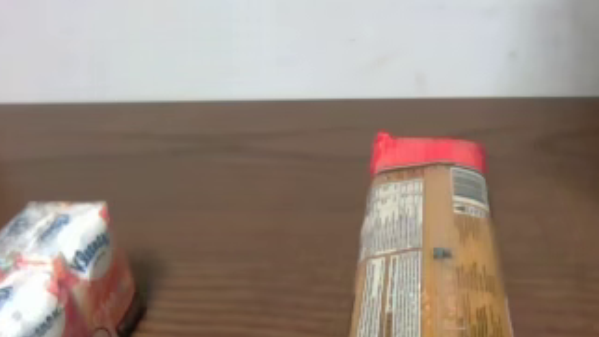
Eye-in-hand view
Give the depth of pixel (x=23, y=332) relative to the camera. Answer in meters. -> 0.285 meters
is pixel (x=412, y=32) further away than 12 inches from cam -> yes
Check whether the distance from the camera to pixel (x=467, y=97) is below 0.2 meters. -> no
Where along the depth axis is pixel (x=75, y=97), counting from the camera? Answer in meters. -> 0.713 meters
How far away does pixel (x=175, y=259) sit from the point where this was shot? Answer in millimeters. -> 427 millimeters
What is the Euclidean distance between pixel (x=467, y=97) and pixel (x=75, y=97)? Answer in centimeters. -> 41.9 centimeters
